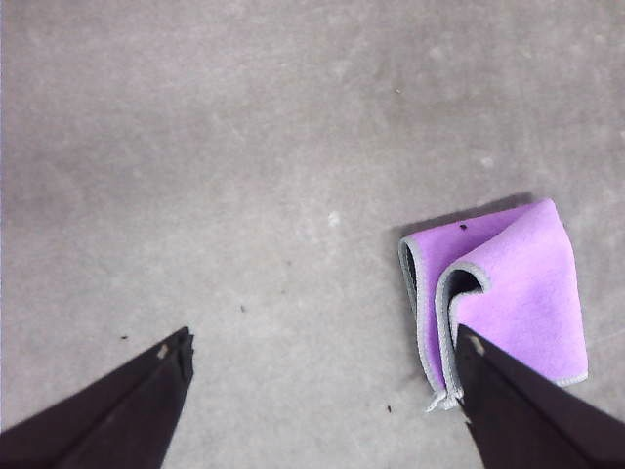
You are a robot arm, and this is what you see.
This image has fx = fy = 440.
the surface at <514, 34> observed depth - 34.7 centimetres
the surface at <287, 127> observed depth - 30.7 centimetres
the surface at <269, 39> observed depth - 30.6 centimetres
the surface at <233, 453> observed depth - 29.2 centimetres
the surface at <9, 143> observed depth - 27.0 centimetres
